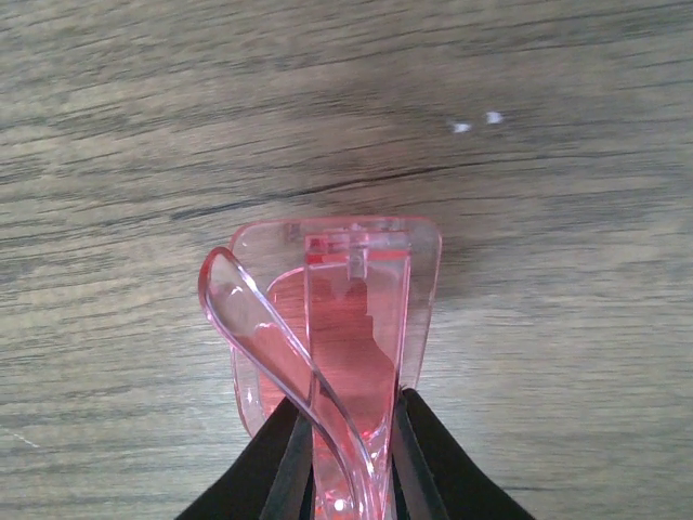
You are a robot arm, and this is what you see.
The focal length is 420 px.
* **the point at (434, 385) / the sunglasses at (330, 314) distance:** 5.0 cm.
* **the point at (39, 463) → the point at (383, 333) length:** 14.8 cm.
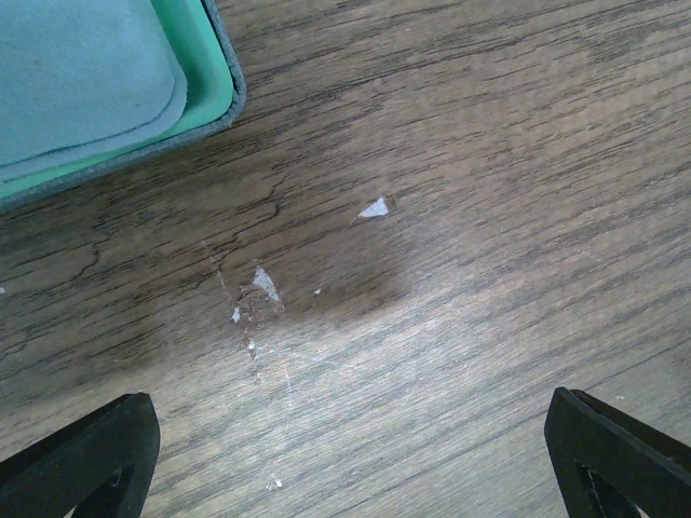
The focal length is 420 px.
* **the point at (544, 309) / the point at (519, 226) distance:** 3.2 cm.
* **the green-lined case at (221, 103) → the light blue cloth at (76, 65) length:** 3.1 cm.
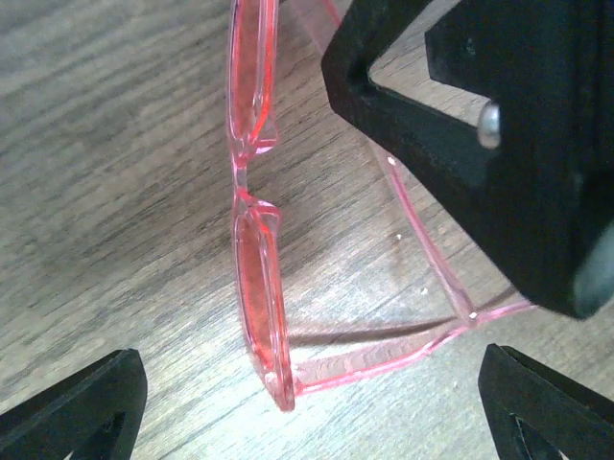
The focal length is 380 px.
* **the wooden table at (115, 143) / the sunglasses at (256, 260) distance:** 6.5 cm.
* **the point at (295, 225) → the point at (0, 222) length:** 10.2 cm.
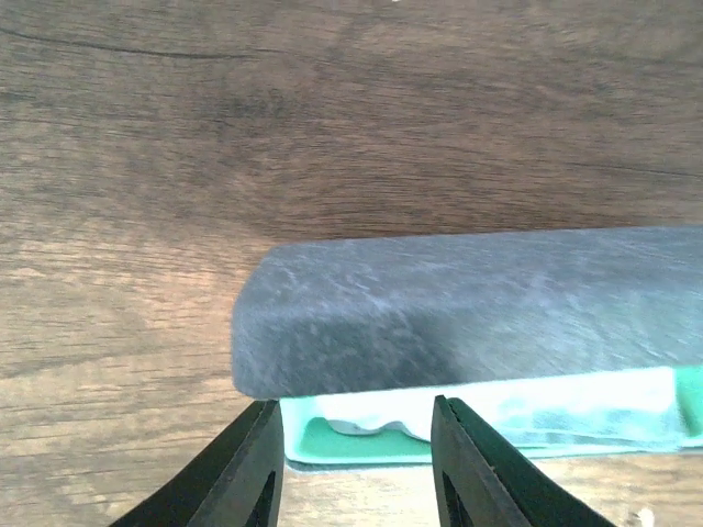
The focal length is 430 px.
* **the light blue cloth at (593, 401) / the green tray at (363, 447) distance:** 8.8 cm.
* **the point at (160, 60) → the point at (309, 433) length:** 14.2 cm.
